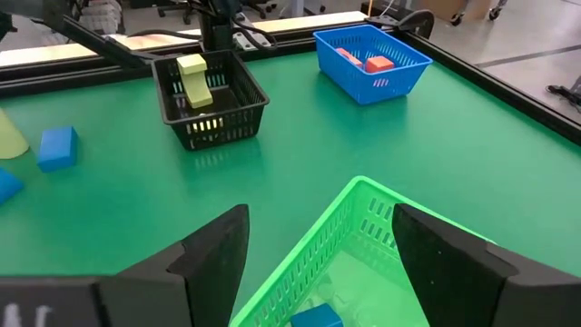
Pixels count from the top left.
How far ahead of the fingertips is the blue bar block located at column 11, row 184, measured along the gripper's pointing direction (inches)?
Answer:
6.1 inches
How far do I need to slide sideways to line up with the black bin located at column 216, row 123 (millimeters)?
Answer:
90 millimeters left
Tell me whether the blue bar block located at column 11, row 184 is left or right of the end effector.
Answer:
left
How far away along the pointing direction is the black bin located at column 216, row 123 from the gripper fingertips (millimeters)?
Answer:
207 millimeters
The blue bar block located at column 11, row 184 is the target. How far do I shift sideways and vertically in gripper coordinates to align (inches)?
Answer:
11.0 inches left, then 2.3 inches down
